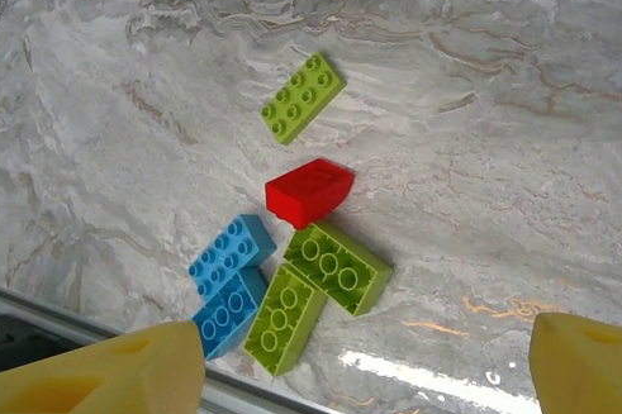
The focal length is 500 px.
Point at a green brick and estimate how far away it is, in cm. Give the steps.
Position in the image: (314, 84)
Edge pixels: (271, 131), (331, 66)
Size in pixels = √((331 − 271)² + (131 − 66)²) = 88 px
True size ≈ 6.3 cm
Depth = focal length × true size / size in pixels = 500 × 6.3 / 88 = 35.8 cm
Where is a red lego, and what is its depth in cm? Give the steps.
Position in the image: (305, 194)
Edge pixels: (273, 211), (351, 172)
Size in pixels = √((351 − 273)² + (211 − 172)²) = 87 px
True size ≈ 5.5 cm
Depth = focal length × true size / size in pixels = 500 × 5.5 / 87 = 31.6 cm
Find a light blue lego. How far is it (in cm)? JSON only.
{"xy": [245, 244], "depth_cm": 33.3}
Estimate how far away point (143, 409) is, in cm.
7.1
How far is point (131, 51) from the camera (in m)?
0.466
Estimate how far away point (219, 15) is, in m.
0.410
